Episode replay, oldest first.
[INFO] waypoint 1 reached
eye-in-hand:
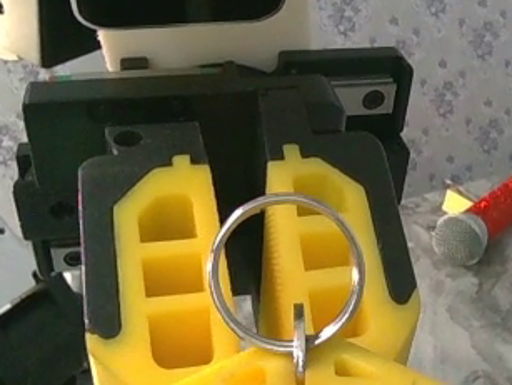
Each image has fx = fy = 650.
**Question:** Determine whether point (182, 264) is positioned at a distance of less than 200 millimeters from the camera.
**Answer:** yes

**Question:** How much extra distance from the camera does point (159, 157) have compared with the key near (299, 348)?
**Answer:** 48 millimeters

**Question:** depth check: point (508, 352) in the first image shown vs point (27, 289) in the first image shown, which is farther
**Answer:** point (508, 352) in the first image shown

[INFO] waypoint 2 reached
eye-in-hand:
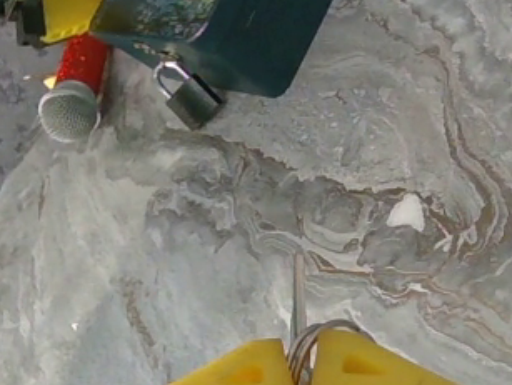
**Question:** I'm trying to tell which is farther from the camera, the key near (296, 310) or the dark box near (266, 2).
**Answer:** the dark box

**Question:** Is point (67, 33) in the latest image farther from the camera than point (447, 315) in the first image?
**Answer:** no

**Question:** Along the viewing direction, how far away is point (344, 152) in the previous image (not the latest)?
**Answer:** 137 millimeters

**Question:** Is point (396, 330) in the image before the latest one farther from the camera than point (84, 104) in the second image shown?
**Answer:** no

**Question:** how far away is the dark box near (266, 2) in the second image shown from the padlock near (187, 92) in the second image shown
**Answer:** 96 millimeters

